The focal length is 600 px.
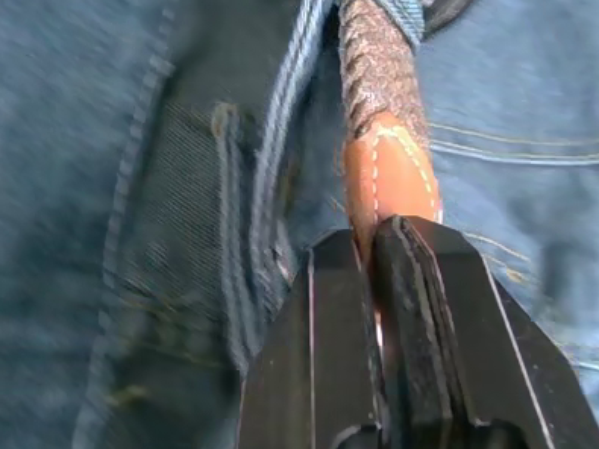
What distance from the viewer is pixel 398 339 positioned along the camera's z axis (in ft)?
0.223

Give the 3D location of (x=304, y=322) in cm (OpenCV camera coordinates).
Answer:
(0.1, 1.1, 6.8)

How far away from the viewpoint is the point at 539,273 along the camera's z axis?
22.2cm

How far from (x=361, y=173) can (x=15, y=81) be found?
0.102 m

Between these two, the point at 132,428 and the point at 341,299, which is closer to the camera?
the point at 341,299

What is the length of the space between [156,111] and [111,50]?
20 millimetres

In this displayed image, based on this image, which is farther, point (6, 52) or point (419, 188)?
point (6, 52)

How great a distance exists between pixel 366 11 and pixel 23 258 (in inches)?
3.83

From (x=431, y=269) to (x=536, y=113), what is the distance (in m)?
0.184

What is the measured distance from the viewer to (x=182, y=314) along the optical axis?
0.153m

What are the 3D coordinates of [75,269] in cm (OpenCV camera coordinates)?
(-5.5, 1.1, 15.1)

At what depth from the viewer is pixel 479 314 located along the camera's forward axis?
0.067 metres

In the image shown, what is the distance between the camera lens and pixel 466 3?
0.610ft

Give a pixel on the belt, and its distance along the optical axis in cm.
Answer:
(379, 73), 10.5 cm

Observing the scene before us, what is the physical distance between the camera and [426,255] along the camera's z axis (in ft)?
0.248

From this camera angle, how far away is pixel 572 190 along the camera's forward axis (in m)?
0.227

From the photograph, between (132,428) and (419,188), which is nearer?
(419,188)

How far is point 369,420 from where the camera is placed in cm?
5.7
